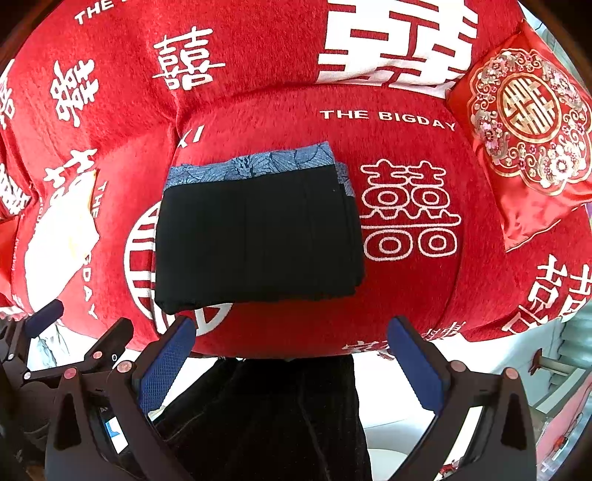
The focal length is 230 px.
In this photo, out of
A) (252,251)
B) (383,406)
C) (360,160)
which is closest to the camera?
(252,251)

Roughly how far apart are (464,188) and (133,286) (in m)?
0.604

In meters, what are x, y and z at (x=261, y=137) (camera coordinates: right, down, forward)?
(-0.052, -0.197, 0.361)

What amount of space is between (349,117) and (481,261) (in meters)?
0.336

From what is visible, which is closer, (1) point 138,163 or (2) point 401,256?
(2) point 401,256

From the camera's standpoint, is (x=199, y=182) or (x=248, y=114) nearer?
(x=199, y=182)

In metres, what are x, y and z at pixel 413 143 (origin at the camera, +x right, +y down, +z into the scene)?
(0.214, -0.190, 0.327)

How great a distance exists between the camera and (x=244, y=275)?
0.252 m

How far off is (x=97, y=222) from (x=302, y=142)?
462mm

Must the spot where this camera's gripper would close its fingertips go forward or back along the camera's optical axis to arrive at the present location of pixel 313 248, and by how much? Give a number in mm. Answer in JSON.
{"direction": "forward", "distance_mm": 115}

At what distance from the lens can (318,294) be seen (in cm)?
24.1

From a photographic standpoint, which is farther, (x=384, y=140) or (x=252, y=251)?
(x=384, y=140)

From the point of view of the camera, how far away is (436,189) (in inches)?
11.91

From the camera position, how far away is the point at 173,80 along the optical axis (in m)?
0.309

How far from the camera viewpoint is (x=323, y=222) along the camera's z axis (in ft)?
0.804

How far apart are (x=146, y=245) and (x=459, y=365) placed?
43.4cm

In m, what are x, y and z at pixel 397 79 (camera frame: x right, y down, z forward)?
(0.217, -0.353, 0.332)

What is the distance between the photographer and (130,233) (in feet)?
1.161

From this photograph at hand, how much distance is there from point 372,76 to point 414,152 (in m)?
0.189

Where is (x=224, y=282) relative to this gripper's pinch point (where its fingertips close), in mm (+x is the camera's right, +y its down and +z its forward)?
(-77, -1, 122)

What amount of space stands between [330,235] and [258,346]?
0.665 feet

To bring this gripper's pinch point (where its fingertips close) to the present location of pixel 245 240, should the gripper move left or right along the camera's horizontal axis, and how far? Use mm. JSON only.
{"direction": "left", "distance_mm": 54}

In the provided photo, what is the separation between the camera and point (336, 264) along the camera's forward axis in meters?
0.239

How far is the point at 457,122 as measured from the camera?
334 mm

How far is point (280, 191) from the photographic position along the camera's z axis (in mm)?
259

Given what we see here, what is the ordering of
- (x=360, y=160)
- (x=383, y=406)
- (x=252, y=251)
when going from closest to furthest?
(x=252, y=251), (x=360, y=160), (x=383, y=406)

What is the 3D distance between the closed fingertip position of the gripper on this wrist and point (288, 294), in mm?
116
